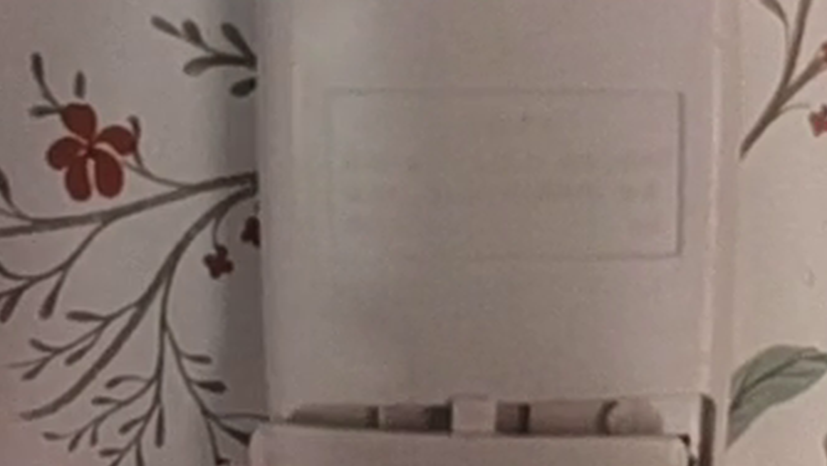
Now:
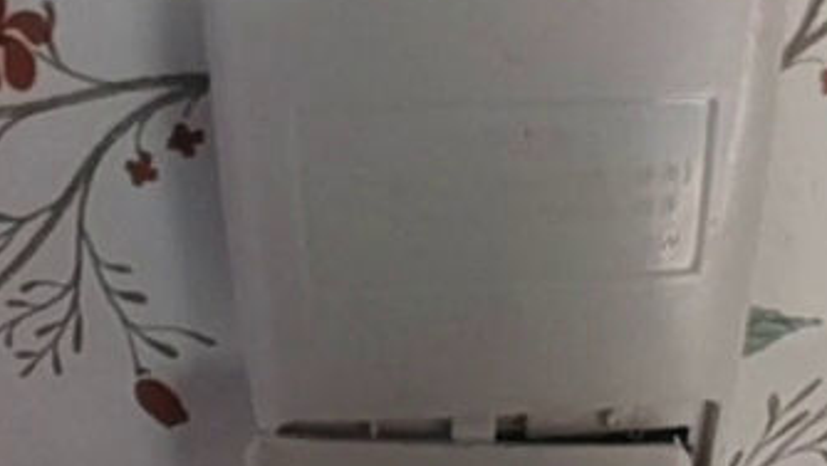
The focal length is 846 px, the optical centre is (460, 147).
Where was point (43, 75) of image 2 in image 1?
[129, 182]
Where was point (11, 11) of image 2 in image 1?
[100, 127]
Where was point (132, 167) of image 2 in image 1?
[210, 261]
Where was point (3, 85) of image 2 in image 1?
[93, 193]
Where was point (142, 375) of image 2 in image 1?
out of view
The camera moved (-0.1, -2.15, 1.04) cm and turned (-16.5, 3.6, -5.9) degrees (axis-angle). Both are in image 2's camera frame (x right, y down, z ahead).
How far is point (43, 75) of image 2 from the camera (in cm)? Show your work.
Same point in image 1: (129, 182)
Lens distortion: too large to triangulate
Estimated depth: about 8.8 cm
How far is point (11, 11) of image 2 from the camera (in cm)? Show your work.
Same point in image 1: (100, 127)
Lens distortion: too large to triangulate
Estimated depth: about 8.5 cm
